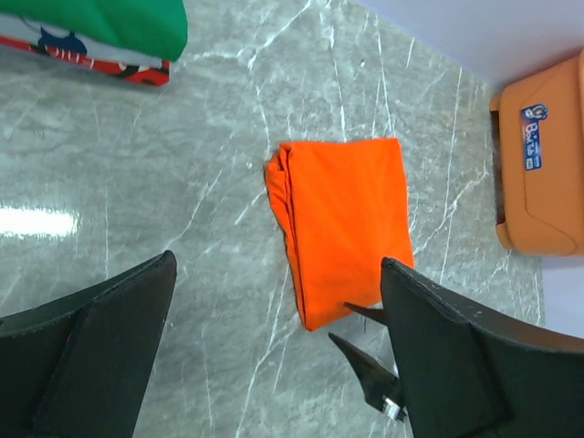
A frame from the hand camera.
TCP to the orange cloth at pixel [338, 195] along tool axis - 211 mm
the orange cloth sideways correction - 59 mm to the right
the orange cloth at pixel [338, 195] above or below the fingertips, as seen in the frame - above
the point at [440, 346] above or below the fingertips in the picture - below
